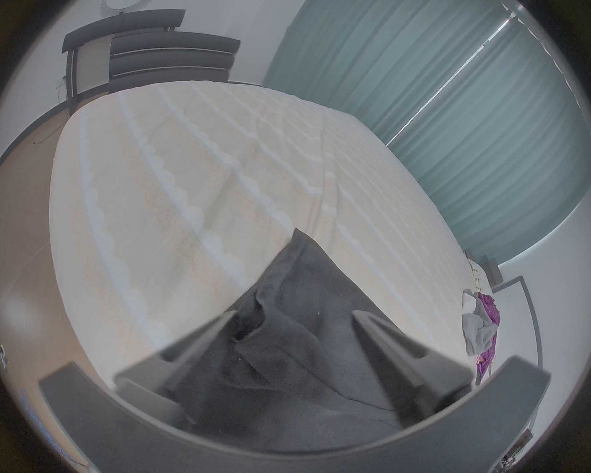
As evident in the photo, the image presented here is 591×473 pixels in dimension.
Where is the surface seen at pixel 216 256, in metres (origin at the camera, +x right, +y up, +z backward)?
(-0.066, -0.017, -0.125)

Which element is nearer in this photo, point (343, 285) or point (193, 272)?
point (193, 272)

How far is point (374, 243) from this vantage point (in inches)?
9.73

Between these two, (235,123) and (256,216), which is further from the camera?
(235,123)

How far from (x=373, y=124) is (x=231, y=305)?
164.5 cm

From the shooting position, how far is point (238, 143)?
20.6 centimetres

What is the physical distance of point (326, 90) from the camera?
47.68 inches

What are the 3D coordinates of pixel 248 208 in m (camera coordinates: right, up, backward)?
(-0.049, 0.029, -0.162)

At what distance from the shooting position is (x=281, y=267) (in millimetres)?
147

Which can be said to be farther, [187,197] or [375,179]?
[375,179]

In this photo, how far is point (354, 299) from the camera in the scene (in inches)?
6.78

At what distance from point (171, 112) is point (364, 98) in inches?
62.24

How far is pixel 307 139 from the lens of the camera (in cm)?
31.5

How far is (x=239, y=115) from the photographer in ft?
0.831

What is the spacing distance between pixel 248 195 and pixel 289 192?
0.057m

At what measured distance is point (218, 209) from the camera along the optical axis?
0.474 feet

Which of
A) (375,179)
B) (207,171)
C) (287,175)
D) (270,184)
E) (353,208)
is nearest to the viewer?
(207,171)

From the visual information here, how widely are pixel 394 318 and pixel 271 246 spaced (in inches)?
7.87

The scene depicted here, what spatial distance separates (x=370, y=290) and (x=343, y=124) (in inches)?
27.59

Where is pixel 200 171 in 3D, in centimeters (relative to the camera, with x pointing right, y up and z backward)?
(-10.5, 7.2, -15.3)

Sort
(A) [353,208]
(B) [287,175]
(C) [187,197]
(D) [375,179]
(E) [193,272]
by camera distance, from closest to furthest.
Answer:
(E) [193,272] → (C) [187,197] → (B) [287,175] → (A) [353,208] → (D) [375,179]

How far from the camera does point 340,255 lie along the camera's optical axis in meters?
0.194

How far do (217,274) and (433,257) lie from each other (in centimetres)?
55.3
